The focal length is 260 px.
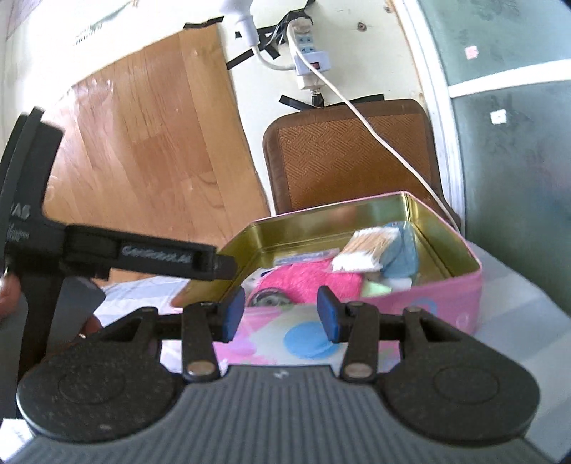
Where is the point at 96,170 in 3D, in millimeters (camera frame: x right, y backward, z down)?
(-470, -549, -153)

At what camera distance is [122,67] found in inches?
18.06

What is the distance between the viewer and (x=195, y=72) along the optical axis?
1.553ft

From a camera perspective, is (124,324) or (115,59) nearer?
(124,324)

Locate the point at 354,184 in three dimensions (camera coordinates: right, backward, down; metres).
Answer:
(0.148, -0.514, -0.091)

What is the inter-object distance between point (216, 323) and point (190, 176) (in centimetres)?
51.8

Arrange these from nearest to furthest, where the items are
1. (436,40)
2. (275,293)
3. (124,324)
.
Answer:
1. (124,324)
2. (275,293)
3. (436,40)

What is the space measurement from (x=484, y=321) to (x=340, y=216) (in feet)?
1.04

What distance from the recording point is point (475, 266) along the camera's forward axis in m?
0.18

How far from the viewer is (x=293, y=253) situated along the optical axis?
0.48 metres

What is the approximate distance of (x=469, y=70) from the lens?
302mm

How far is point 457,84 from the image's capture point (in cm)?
35.4

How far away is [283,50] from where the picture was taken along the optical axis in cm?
46.2

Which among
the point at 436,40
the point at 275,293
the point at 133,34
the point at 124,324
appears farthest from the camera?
the point at 133,34

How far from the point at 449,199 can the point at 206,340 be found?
58.5cm

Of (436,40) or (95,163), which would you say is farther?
(95,163)

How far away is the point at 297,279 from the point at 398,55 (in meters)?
0.52

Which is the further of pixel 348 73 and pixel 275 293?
pixel 348 73

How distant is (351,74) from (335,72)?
0.03m

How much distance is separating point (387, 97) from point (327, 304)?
0.53 metres

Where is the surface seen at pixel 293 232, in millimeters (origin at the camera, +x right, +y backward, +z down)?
(25, -500, 5)

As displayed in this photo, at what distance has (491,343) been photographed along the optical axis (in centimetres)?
16.1

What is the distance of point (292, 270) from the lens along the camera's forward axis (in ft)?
1.12
